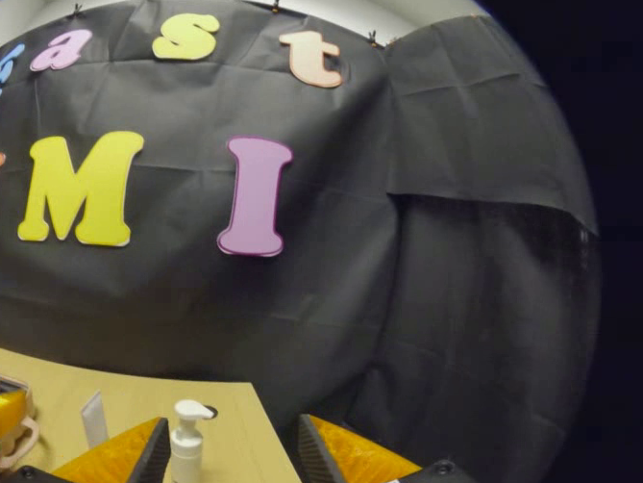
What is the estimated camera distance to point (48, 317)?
55.3cm

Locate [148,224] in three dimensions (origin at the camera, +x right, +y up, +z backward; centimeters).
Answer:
(-39.0, 6.0, -65.6)

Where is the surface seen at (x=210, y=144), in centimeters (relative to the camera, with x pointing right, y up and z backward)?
(-24.6, 27.8, -71.1)

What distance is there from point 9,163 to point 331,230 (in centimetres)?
92.3

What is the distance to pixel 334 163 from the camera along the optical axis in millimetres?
860

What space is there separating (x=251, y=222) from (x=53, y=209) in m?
0.501

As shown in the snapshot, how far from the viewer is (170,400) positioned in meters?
0.573

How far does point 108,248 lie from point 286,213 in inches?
17.60

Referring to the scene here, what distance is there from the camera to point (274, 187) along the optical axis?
76.5cm

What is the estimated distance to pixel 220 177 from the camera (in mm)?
715

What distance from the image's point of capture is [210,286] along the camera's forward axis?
70.8 centimetres

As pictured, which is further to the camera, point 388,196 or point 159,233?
point 388,196

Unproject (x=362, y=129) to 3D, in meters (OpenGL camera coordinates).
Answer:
(0.149, 0.397, -0.933)

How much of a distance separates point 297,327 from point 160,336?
358mm

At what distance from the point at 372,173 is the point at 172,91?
60.2 centimetres

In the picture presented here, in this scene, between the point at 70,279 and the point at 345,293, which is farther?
the point at 345,293

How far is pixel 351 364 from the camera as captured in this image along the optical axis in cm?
86.7

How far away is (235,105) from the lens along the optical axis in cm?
74.1

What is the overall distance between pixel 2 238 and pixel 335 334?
0.980 metres

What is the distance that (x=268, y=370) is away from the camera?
765mm
